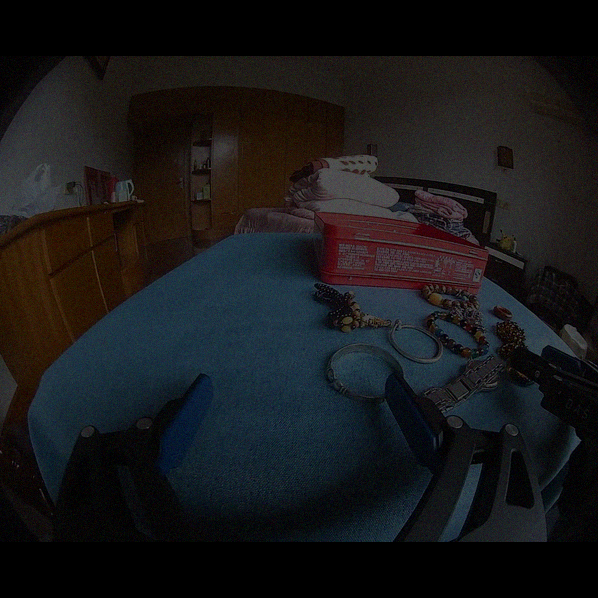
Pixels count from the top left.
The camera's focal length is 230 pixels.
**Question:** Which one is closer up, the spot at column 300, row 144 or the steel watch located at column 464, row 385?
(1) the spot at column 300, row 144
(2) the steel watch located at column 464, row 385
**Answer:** 2

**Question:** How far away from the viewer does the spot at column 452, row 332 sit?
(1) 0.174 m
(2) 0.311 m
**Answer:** 1

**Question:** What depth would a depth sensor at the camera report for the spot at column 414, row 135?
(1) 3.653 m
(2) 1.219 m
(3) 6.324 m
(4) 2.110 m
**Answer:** 4

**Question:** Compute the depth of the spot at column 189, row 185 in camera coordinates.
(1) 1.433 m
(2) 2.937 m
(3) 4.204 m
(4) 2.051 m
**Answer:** 2

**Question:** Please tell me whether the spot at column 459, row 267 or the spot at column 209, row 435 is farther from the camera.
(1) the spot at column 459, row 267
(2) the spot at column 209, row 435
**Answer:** 1

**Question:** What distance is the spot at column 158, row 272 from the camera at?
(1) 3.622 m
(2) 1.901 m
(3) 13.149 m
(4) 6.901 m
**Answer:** 2

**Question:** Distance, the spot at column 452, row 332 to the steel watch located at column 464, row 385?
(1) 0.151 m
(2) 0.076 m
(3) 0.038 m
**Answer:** 2

